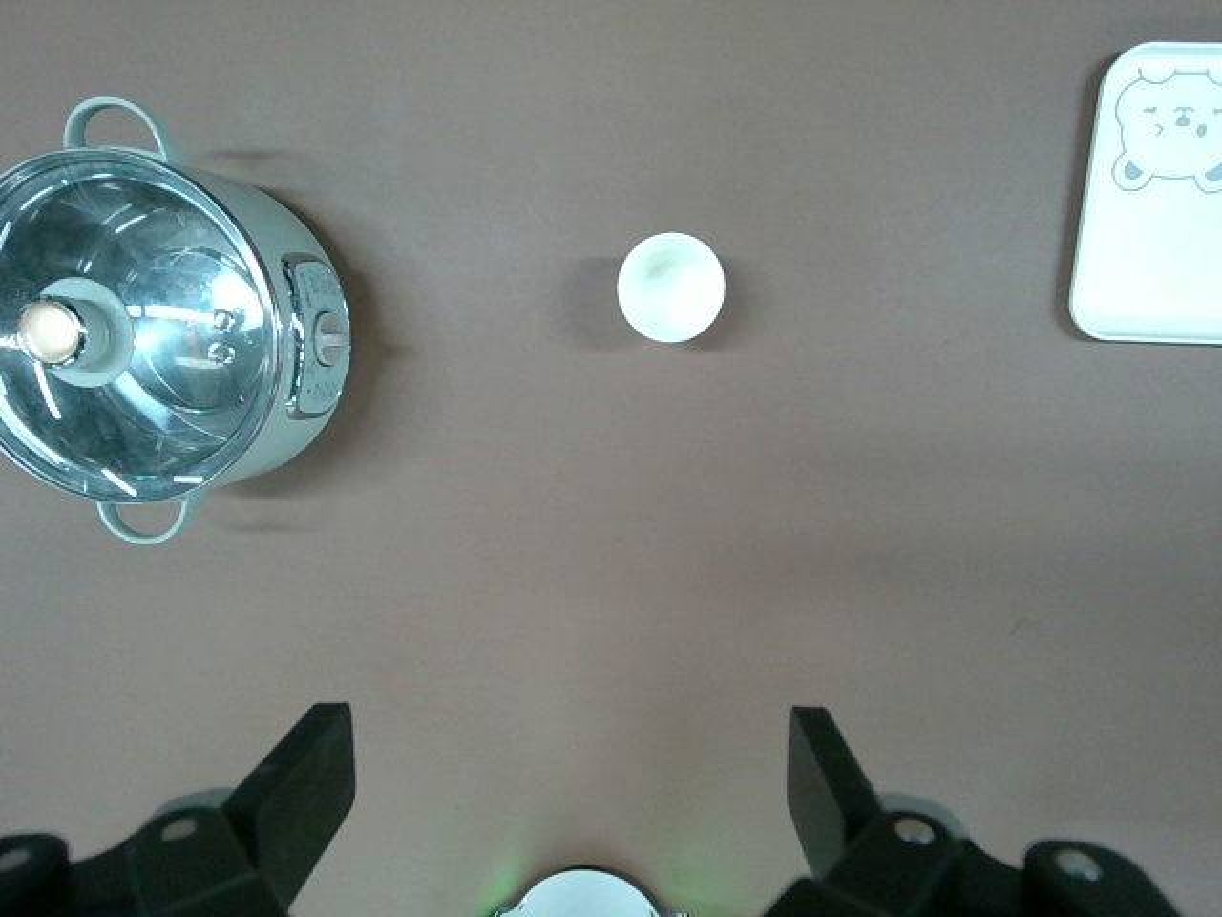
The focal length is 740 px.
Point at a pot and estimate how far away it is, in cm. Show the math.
Pixel: (176, 348)
Endpoints: (37, 476), (245, 185)
Span in pixels = √((245 − 37)² + (476 − 185)²) = 358 px
Real span ≈ 25.9 cm
Distance from the camera = focal length × real span / span in pixels = 740 × 25.9 / 358 = 53.5 cm
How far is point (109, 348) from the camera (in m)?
0.473
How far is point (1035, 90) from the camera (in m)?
0.573
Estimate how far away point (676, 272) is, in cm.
53.1
